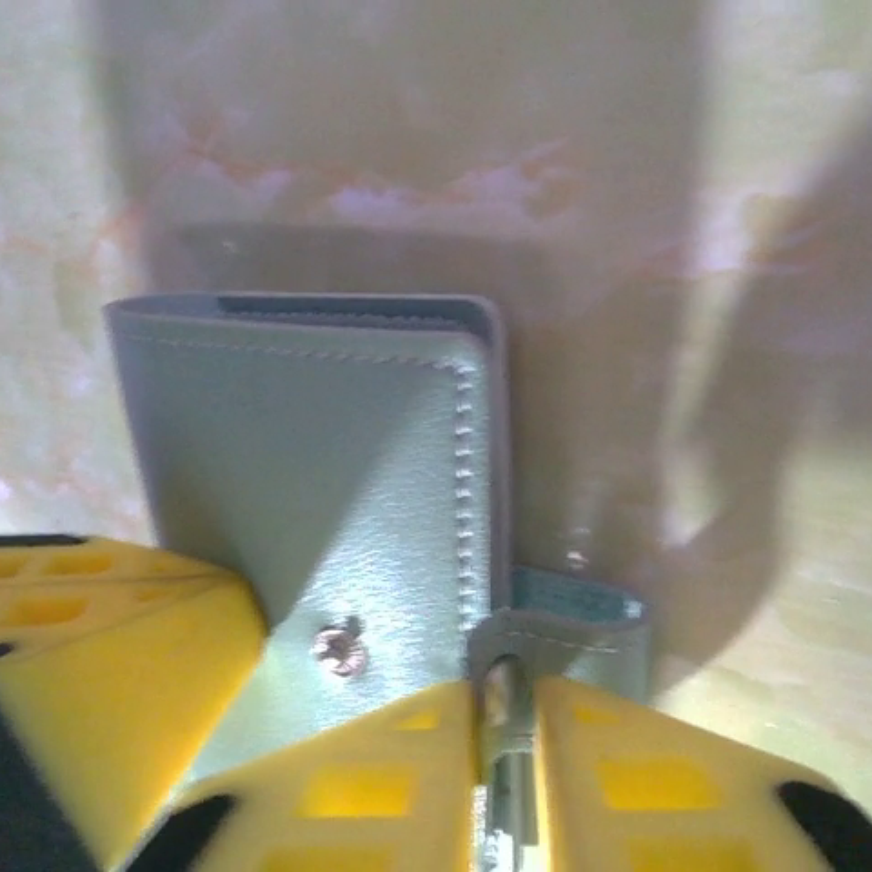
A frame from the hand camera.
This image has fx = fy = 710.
finger-to-small grey snap strap at <571, 627> gap (cm): 1.4
the card holder at <307, 436> offset from the jaw tips along pointing direction (cm): 2.5
left/right shift for the card holder at <307, 436> (cm; use signs: + is right): -2.9
